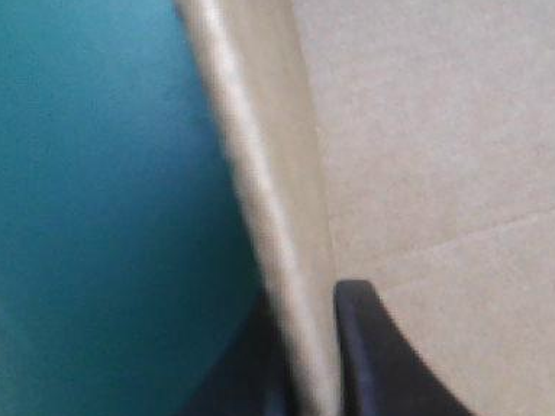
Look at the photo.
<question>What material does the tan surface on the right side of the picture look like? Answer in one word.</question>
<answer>Cardboard</answer>
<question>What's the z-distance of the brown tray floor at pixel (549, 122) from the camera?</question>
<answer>Approximately 18.4 centimetres.</answer>
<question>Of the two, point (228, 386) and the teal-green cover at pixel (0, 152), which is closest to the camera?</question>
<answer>Point (228, 386).</answer>
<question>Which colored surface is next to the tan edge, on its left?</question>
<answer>A teal-blue surface is next to the tan edge on its left.</answer>
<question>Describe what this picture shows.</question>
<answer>A blurry close-up of a tan cardboard edge running down the middle, with a teal-blue surface on the left, a flat tan surface on the right and dark gripper parts at the bottom.</answer>
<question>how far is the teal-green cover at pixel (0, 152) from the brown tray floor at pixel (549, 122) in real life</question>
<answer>Approximately 15.1 centimetres.</answer>
